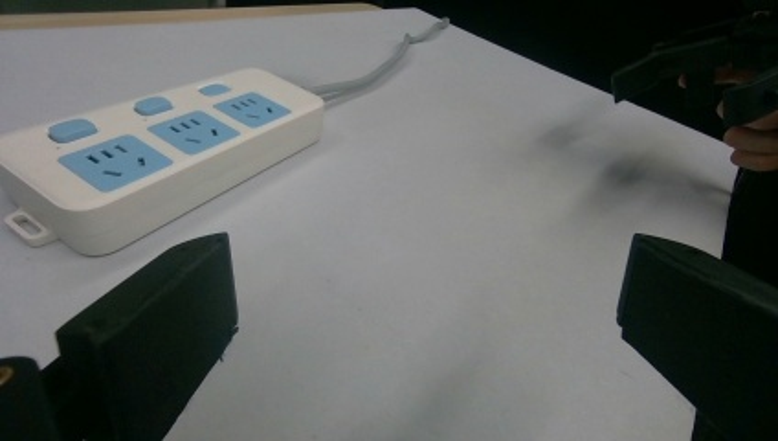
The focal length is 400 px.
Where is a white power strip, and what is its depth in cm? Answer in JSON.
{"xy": [109, 169], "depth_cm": 17.7}
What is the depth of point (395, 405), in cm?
15.7
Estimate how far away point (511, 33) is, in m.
0.633
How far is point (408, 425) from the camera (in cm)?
15.2
